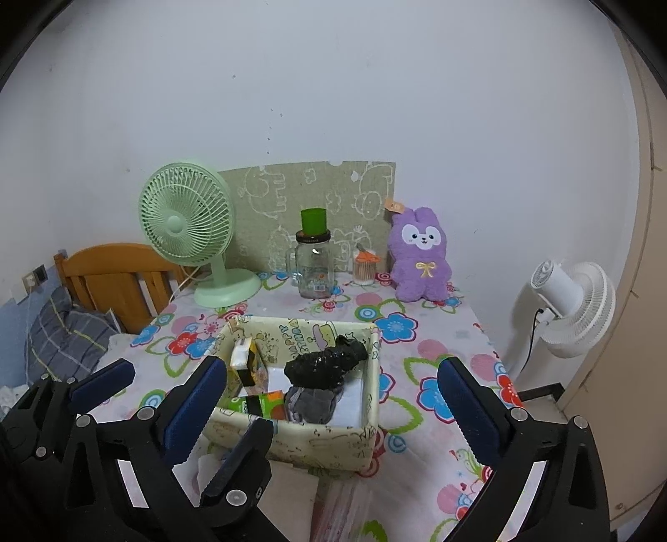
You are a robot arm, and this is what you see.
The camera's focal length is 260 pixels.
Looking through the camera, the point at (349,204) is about 0.599 meters away.
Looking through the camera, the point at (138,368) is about 0.353 meters away.
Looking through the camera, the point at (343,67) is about 0.434 meters away.
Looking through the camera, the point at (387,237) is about 0.629 meters away.
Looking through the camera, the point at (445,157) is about 0.519 meters away.
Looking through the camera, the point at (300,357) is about 0.283 meters away.
